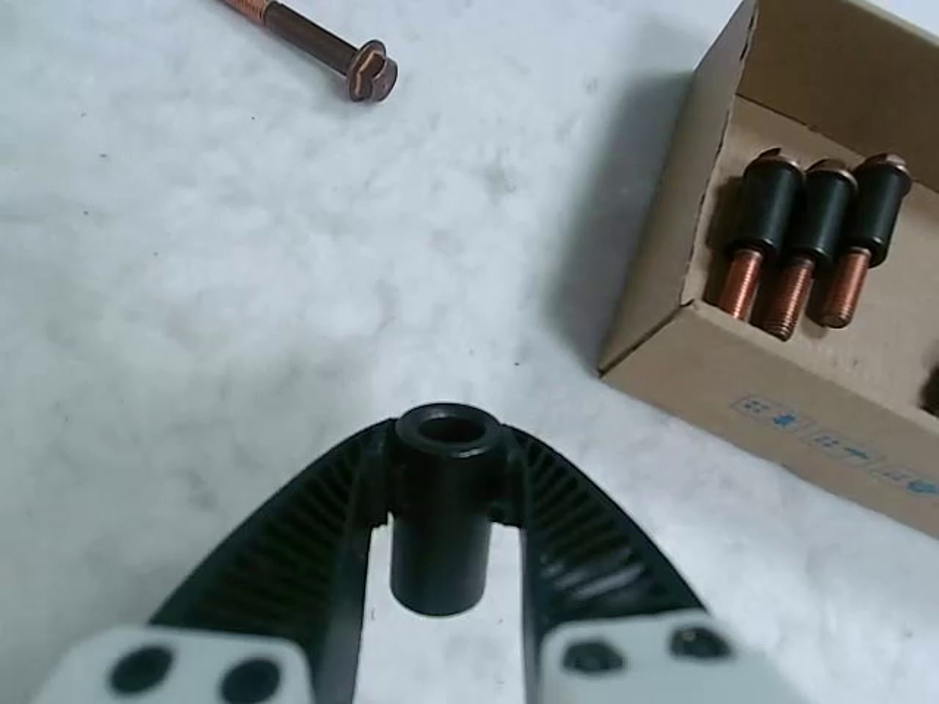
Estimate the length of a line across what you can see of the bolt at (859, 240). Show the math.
Physical span ~ 1.4 cm
Edge pixels: (843, 236), (887, 247)
Apparent span = sqrt((887 - 843)**2 + (247 - 236)**2) = 45 px
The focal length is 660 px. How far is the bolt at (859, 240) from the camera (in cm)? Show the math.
Distance = focal length * physical span / apparent span = 660 * 1.4 / 45 = 20.5 cm
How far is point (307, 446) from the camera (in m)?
0.172
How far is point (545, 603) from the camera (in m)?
0.086
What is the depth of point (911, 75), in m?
0.222
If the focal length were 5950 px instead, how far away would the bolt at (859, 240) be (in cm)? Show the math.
Distance = focal length * physical span / apparent span = 5950 * 1.4 / 45 = 185.1 cm
